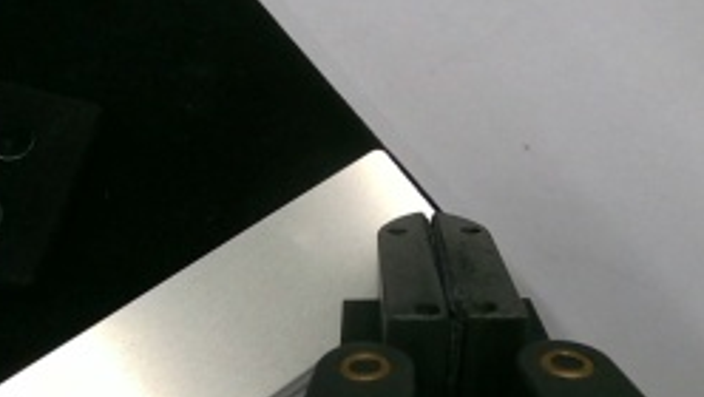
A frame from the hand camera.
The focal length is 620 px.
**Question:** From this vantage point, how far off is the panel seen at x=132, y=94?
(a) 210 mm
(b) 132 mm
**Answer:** b

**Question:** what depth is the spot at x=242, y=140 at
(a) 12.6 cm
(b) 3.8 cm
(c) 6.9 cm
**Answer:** a

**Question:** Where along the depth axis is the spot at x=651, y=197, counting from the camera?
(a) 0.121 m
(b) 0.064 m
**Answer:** a

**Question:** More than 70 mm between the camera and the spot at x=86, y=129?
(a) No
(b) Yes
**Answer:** b

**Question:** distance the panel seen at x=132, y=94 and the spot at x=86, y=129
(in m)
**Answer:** 0.012 m

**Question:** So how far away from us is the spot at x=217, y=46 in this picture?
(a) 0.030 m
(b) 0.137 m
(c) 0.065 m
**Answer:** b

